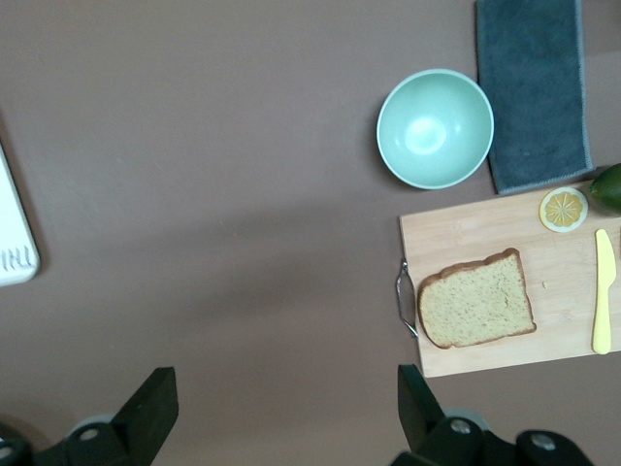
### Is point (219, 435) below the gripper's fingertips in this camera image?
yes

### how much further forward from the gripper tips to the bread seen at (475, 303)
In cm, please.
roughly 32.1 centimeters

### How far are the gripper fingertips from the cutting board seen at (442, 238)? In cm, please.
roughly 38.3 centimeters

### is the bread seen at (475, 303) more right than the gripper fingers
yes

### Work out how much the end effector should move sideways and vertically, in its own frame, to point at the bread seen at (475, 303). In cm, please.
22.9 centimeters to the right, then 6.9 centimeters down

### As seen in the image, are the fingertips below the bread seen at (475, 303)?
yes

